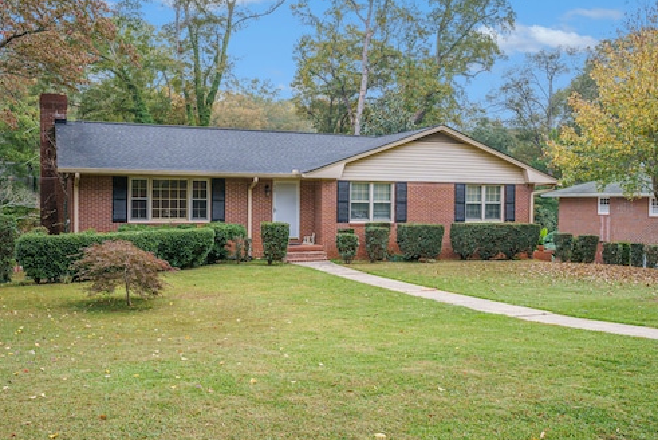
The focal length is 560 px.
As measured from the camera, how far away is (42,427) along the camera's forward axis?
13.0 feet

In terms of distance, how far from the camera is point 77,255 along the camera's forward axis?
11.7 meters

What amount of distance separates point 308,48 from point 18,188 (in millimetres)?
18702

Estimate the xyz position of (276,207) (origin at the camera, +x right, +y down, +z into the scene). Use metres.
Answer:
(-1.72, -0.42, 18.38)

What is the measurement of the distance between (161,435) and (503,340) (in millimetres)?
4470

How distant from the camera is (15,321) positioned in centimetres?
797

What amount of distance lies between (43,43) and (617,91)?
50.8 feet

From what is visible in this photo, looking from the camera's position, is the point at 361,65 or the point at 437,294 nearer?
the point at 437,294

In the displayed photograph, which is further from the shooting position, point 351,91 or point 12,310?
point 351,91

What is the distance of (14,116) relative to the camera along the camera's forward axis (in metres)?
19.8

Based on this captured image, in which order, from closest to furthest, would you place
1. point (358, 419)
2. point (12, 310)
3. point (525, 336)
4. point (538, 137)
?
point (358, 419), point (525, 336), point (12, 310), point (538, 137)

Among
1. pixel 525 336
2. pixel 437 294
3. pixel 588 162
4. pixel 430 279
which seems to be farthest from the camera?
pixel 588 162

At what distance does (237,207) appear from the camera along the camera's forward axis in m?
17.8

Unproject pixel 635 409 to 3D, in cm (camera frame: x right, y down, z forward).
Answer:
(238, 147, 444)

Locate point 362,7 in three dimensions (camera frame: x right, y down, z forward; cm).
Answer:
(204, -1298, 3400)

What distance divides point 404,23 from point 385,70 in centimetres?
310

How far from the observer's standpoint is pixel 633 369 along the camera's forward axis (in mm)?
5537

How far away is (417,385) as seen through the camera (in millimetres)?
5008

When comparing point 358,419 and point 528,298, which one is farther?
point 528,298

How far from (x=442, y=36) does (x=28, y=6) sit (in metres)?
27.5

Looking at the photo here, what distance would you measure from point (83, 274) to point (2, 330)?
1947 millimetres

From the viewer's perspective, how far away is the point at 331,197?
58.6ft

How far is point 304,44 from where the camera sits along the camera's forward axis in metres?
34.3
